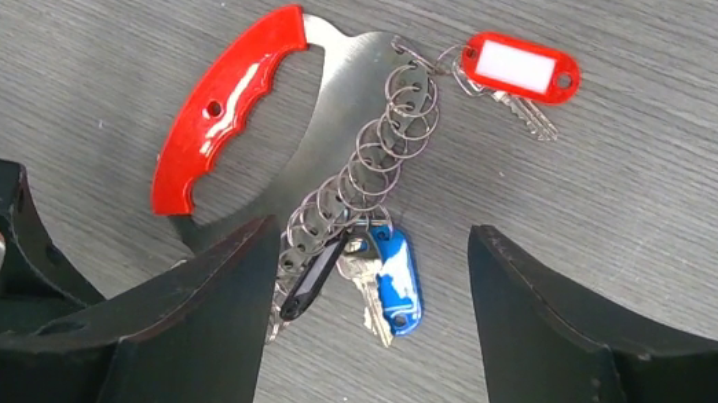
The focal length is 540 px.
### If this photo were mirrored by mistake, on which side of the blue tag located at (x=392, y=279) would the red grip located at (x=220, y=125) appear, right or left?
Right

### Ranking the objects by how close they appear to the image's bottom edge, closest first, does the red tag located at (x=523, y=69) rank above the black tag located at (x=311, y=275)?
No

### To stack the red tag located at (x=523, y=69) on top of the red grip located at (x=220, y=125), which way across the picture must the red tag located at (x=523, y=69) be moved, right or left?
Left

### If the items were listed from top to bottom as they appear in the image, would the blue tag located at (x=392, y=279) come after the red grip located at (x=220, y=125)?
Yes

### If this picture were rotated 90 degrees clockwise, which of the red tag located at (x=523, y=69) or the black tag located at (x=311, y=275) would be further left?
The black tag

### Trimming a strip off just one side edge, which side, left or right, would you crop to cut out the red tag located at (x=523, y=69) but keep the blue tag located at (x=392, y=279)?
Right

